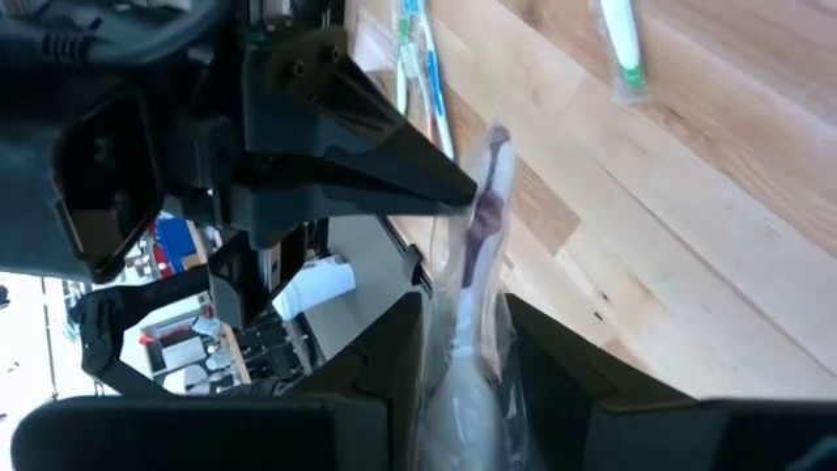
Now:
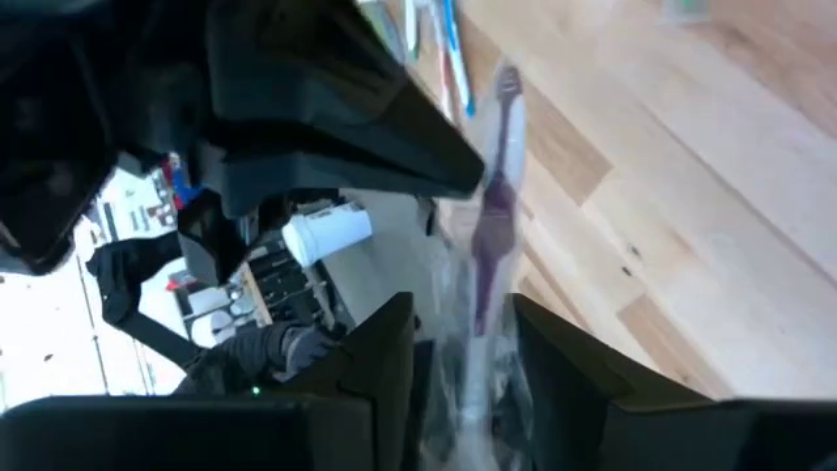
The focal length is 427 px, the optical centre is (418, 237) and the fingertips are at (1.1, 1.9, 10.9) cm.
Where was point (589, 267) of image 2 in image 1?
[565, 313]
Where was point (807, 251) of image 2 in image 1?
[746, 294]
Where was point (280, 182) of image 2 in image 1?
[299, 213]
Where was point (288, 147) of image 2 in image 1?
[306, 181]
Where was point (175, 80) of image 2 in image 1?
[216, 125]
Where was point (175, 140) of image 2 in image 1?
[213, 176]
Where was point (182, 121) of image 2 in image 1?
[218, 161]
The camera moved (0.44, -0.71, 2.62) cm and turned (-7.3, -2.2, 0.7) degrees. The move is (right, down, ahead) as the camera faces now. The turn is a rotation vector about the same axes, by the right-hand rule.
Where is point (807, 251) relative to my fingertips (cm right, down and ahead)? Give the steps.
In image 1: (746, 294)
Lens distortion: small
Without the rotation = (746, 294) rotated by (7.3, 2.2, -0.7) degrees = (770, 236)
Parallax in x = 770 - 807 = -37 px
Pixels from centre = 770 - 418 = 352 px
Depth = (focal length × move right - pixels from centre × move ahead) / parallax = (427 × 0.44 - 352 × 2.62) / (-37) = (187.88 - 922.24) / (-37) = -734.36 / (-37) = 19.8 cm
Right of the camera ≈ 18.3 cm
Down from the camera ≈ 0.7 cm
Offset = (right, down, depth) - fingertips = (18.3, 0.7, 19.8) - (1.1, 1.9, 10.9) = (17.2, -1.2, 8.9) cm
If I closed now, would that point be between the fingertips? no
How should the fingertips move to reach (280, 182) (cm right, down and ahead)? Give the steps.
In image 1: (299, 213)
Lens distortion: small
Without the rotation = (299, 213) rotated by (7.3, 2.2, -0.7) degrees = (314, 160)
Parallax in x = 314 - 280 = 34 px
Pixels from centre = 314 - 418 = -104 px
Depth = (focal length × move right - pixels from centre × move ahead) / parallax = (427 × 0.44 - (-104) × 2.62) / 34 = (187.88 - (-272.48)) / 34 = 460.36 / 34 = 13.5 cm
Right of the camera = (x - centre x) × depth / focal length = (280 - 418) × 13.5 / 427 = -4.4 cm
Down from the camera = (y - centre y) × depth / focal length = (182 - 237) × 13.5 / 427 = -1.7 cm
Offset = (right, down, depth) - fingertips = (-4.4, -1.7, 13.5) - (1.1, 1.9, 10.9) = (-5.5, -3.6, 2.6) cm
If I closed now, would that point be between the fingertips? no
